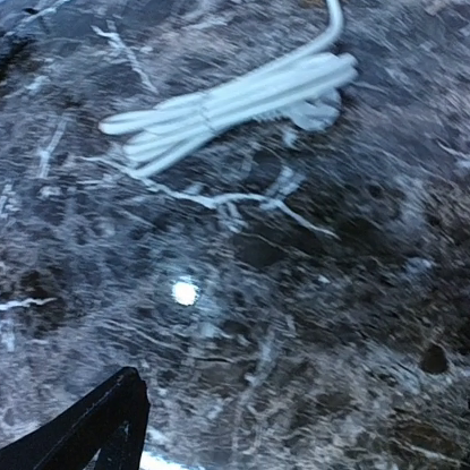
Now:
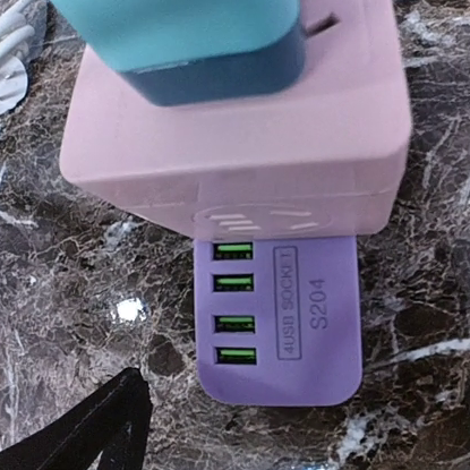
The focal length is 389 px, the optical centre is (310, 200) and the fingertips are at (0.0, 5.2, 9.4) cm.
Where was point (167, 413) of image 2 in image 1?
[421, 400]
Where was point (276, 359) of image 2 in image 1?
out of view
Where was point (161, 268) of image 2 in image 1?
[449, 300]
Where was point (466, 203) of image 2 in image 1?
out of view
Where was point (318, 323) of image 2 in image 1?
out of view
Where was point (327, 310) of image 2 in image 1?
out of view
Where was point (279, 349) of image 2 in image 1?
out of view
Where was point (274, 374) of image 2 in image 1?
out of view
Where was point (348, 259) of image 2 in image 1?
out of view
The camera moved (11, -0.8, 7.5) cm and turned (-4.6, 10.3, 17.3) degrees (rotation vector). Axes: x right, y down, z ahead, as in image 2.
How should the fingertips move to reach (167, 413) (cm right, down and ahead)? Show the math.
Match in image 1: (421, 400)
Lens distortion: too large to triangulate
Estimated depth ~ 13.1 cm
Right of the camera ~ -5.6 cm
Down from the camera ~ 8.4 cm
From the fingertips = (right, down, depth) - fingertips = (-5.6, 8.4, 13.1) - (0.0, 5.2, 9.4) = (-5.6, 3.2, 3.7) cm
Between the fingers? no
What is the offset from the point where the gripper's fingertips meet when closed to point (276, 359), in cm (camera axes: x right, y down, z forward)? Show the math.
Match in image 1: out of view, so can't triangulate
Estimated depth ~ 10.4 cm
Right of the camera ~ -0.9 cm
Down from the camera ~ 4.5 cm
From the fingertips = (right, down, depth) - fingertips = (-0.9, 4.5, 10.4) - (0.0, 5.2, 9.4) = (-0.9, -0.7, 1.0) cm
Between the fingers? maybe
